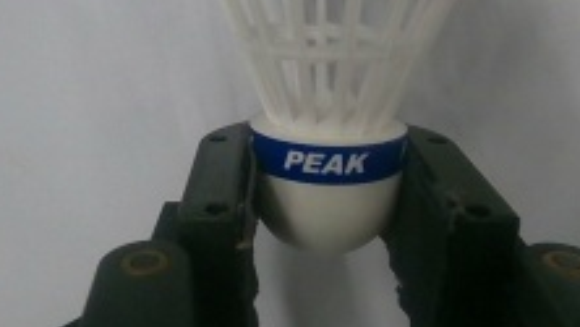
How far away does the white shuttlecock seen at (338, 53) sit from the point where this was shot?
69 millimeters

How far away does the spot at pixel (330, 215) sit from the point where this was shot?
79 millimeters

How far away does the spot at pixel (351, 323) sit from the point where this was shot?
137 millimeters

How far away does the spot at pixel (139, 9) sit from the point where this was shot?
135 millimeters

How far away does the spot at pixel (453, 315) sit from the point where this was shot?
76 millimeters

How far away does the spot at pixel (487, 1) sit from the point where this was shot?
137 millimeters

